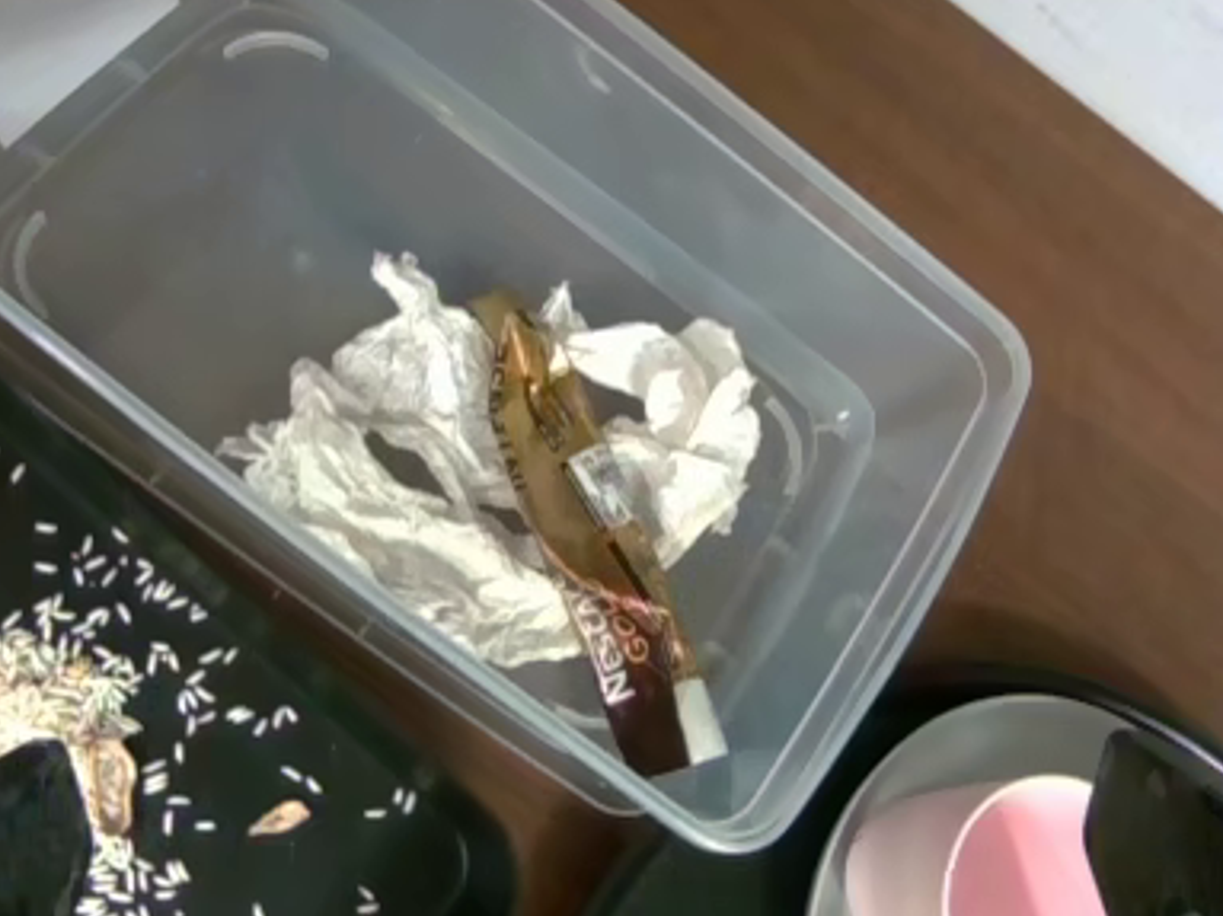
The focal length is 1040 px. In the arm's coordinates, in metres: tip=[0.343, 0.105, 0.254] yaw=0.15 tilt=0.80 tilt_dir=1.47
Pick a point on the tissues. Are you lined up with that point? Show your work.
Tissues: at (387, 442)
Where the gripper would land if lowered straight down: (392, 771)
Gap right in the picture ~ -0.010 m
Gap up in the picture ~ 0.108 m
Picture right, in the arm's axes = (cos(yaw), sin(yaw)) = (cos(0.15), sin(0.15)) = (0.989, 0.149)
Picture up, in the arm's axes = (-sin(yaw), cos(yaw)) = (-0.149, 0.989)
Move = gap right * picture right + gap up * picture up = -0.010 * (0.989, 0.149) + 0.108 * (-0.149, 0.989) = (-0.026, 0.105) m
Goal = tip + move = (0.343, 0.105) + (-0.026, 0.105) = (0.317, 0.210) m
Distance to move = sqrt((-0.026)**2 + 0.105**2) = 0.108 m
Lined up (within 0.02 m)? 0.108 >= 0.02, so no
